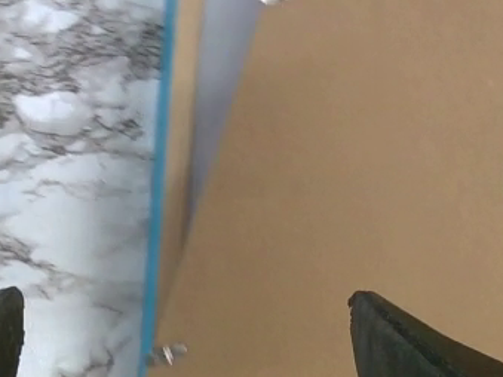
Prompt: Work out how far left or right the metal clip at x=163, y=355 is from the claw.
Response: left: 16 millimetres

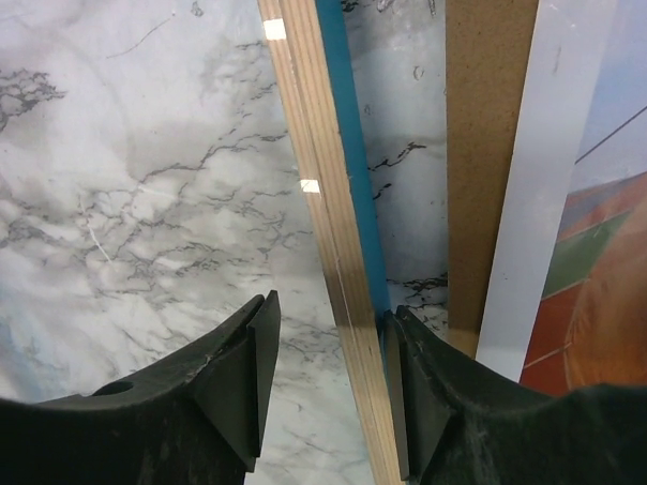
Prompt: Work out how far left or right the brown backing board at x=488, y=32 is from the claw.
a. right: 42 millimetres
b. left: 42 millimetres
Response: a. right: 42 millimetres

